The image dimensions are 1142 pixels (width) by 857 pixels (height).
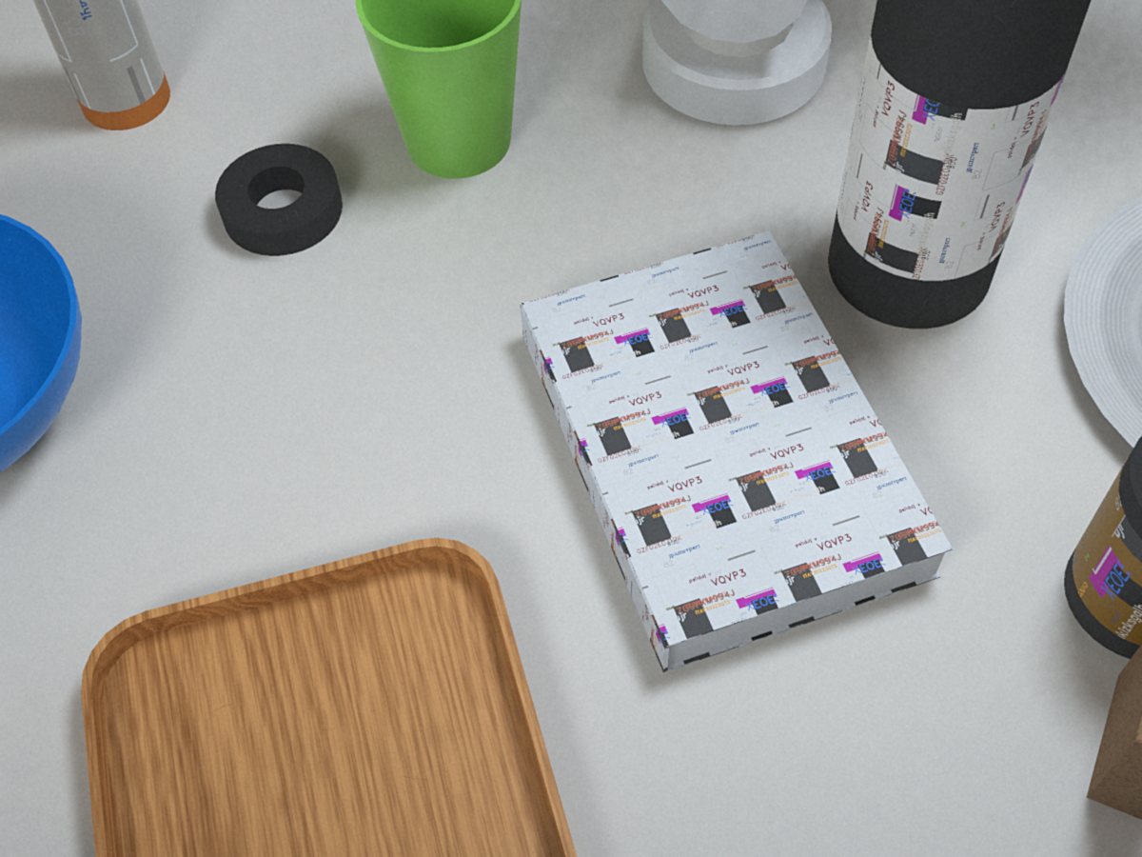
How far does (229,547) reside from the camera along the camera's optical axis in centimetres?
65.8

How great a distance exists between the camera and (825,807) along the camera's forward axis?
0.579 meters

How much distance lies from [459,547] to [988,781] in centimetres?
25.5

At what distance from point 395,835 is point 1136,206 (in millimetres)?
509

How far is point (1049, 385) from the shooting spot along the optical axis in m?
0.695

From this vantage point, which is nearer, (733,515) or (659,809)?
(659,809)

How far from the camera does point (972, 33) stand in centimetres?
55.7

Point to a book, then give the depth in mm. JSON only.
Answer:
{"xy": [728, 449], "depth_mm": 647}

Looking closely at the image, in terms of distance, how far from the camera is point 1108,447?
674mm

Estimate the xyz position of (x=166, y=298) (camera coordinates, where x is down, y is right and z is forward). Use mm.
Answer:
(-71, -222, 745)

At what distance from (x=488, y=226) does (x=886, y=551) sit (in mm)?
296

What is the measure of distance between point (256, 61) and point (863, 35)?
1.238ft

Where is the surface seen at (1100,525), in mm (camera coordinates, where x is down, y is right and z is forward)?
(41, 227, 584)

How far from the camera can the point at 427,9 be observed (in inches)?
30.16

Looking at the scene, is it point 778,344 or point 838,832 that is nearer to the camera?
point 838,832

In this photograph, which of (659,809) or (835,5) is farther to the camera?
(835,5)

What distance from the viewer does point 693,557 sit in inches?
24.23

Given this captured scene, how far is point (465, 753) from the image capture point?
594mm
